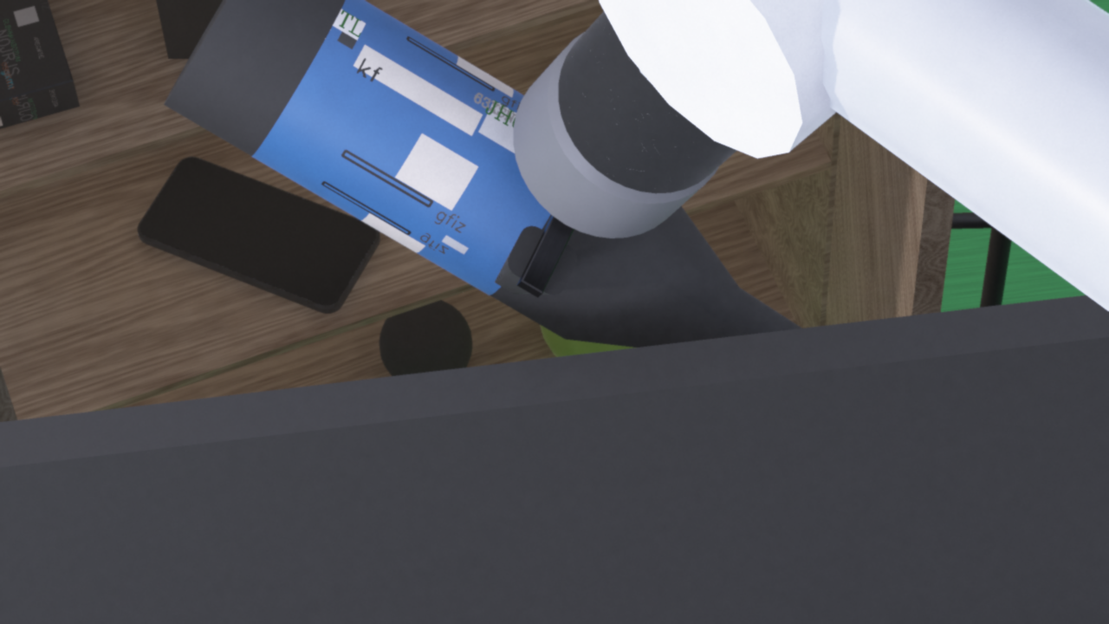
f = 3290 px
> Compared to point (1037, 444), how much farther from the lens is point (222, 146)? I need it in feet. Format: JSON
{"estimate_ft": 2.8}
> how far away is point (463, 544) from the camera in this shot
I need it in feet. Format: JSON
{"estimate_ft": 4.4}
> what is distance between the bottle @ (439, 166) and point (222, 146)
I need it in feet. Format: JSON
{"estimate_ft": 3.0}
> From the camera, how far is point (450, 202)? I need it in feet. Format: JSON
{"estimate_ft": 4.2}
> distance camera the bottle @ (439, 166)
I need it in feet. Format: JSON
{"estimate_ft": 4.2}
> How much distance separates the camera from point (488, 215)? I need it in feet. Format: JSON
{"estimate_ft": 4.2}
